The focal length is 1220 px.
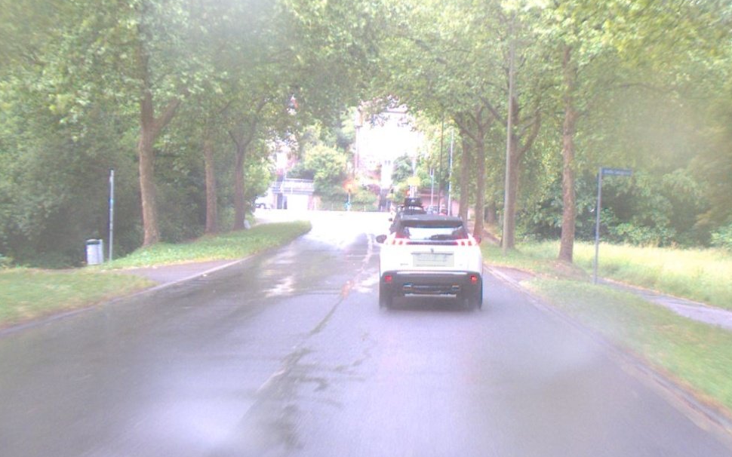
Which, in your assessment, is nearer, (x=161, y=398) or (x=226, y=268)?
(x=161, y=398)

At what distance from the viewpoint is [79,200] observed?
48.7 m

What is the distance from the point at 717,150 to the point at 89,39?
2473cm

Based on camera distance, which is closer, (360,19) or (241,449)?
(241,449)

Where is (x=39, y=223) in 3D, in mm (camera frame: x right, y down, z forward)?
(-12417, -176, 47825)

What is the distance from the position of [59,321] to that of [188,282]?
8.08 metres

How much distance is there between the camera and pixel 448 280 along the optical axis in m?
19.7

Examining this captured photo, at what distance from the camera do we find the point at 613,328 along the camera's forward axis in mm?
15710

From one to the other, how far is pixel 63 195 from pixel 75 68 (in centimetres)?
840

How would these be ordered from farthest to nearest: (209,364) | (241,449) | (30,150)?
(30,150) → (209,364) → (241,449)

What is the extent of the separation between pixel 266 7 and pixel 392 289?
72.0ft

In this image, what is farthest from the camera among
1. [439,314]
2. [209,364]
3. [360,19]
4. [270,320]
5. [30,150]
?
[30,150]

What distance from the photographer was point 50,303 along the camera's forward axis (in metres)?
18.4

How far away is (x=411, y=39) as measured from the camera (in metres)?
51.9

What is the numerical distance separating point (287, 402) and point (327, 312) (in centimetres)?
894

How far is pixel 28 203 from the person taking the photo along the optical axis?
48092mm

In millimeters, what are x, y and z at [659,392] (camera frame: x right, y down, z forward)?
(2594, 1385, 10631)

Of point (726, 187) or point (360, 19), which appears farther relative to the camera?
point (360, 19)

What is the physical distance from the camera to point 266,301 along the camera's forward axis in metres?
21.4

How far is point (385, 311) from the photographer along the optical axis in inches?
756

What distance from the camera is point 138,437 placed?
8421 millimetres

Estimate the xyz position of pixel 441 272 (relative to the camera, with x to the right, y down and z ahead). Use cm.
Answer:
(122, 68, 1967)

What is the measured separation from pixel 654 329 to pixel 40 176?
36696 mm
